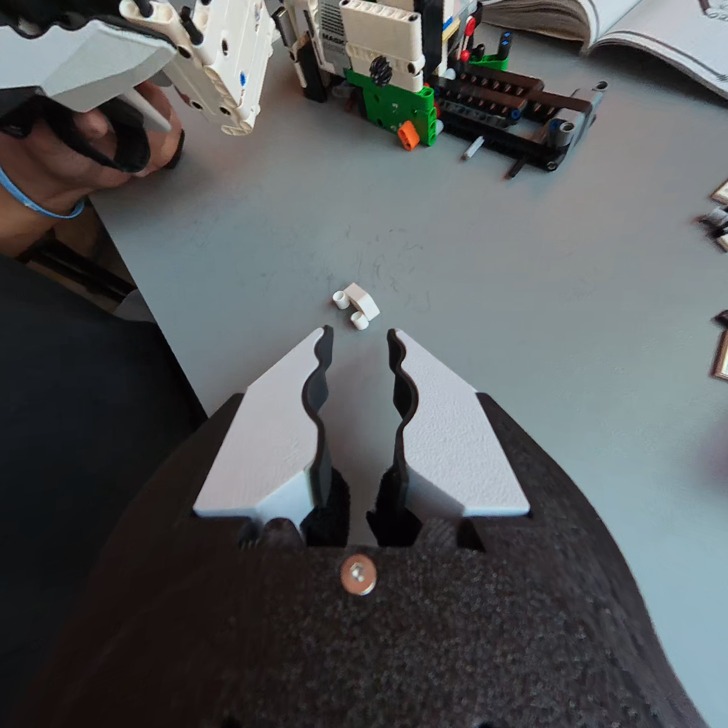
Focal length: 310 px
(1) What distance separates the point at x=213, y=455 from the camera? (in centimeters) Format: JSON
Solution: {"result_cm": 7.4}
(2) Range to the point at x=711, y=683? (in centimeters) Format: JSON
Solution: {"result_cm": 11.0}
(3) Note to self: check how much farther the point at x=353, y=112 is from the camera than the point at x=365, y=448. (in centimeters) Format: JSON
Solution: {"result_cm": 7.7}
